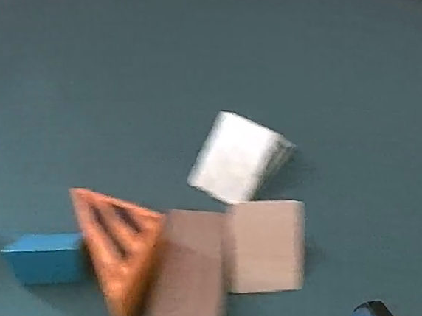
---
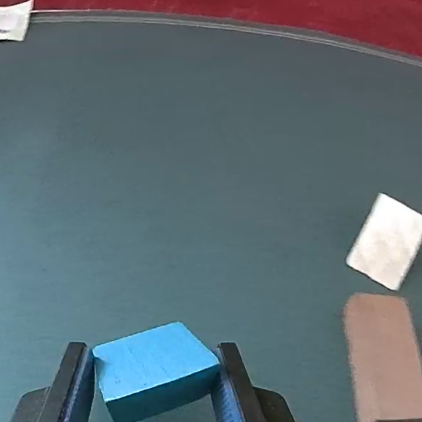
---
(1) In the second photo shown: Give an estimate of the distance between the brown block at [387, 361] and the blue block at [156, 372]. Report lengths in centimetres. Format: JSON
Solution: {"result_cm": 9.9}
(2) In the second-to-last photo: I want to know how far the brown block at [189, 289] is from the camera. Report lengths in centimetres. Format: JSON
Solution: {"result_cm": 17.3}
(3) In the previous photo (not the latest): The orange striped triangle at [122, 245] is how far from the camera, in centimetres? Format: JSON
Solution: {"result_cm": 17.0}
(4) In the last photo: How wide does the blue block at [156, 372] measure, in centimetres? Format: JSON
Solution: {"result_cm": 3.1}
